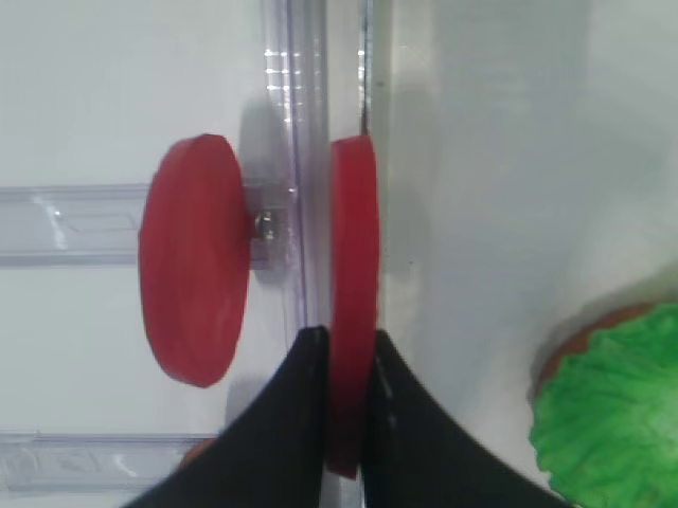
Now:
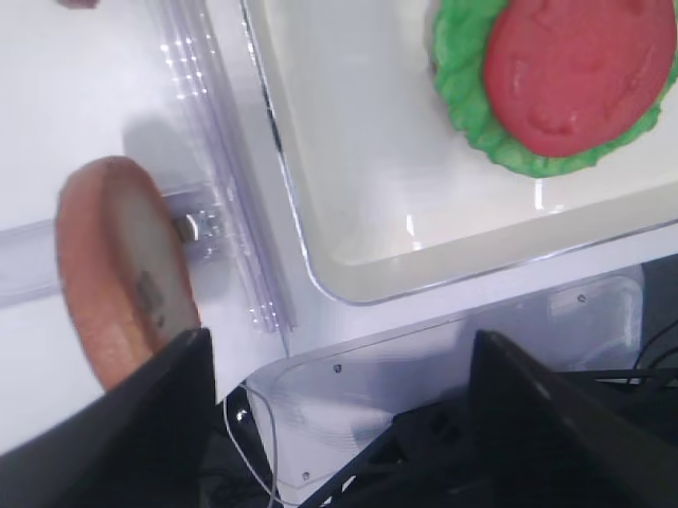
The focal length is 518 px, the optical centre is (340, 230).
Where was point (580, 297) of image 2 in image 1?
out of view
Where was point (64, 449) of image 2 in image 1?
on the gripper
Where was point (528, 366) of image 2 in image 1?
on the gripper
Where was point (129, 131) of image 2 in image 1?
[243, 388]
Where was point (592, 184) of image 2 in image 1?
out of view
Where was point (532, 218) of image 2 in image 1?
out of view
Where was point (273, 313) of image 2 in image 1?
out of view
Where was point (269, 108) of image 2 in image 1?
hidden
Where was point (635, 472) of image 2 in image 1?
on the gripper
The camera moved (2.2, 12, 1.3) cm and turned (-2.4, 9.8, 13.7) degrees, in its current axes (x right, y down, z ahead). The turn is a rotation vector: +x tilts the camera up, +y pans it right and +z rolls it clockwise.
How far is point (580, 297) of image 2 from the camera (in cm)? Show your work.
Same point in image 1: out of view, so can't triangulate
Depth by eye ≈ 50.3 cm
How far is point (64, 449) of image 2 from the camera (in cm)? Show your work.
Same point in image 1: it moves with the camera, so can't triangulate
Depth by eye ≈ 7.2 cm
